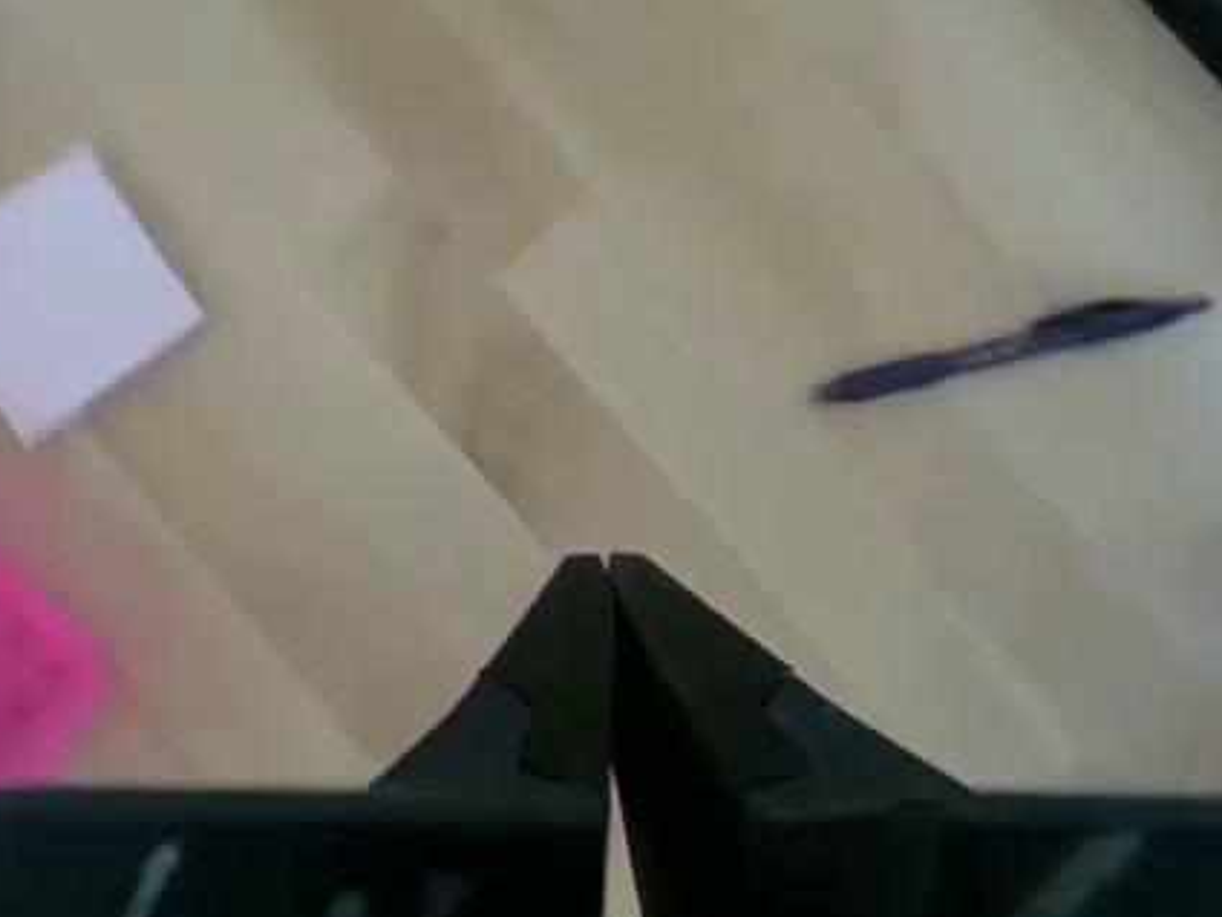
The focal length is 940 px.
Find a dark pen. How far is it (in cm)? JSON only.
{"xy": [1099, 321], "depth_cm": 32.6}
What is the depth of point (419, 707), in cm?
31.8
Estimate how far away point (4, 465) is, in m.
0.319
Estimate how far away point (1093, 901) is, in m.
0.035
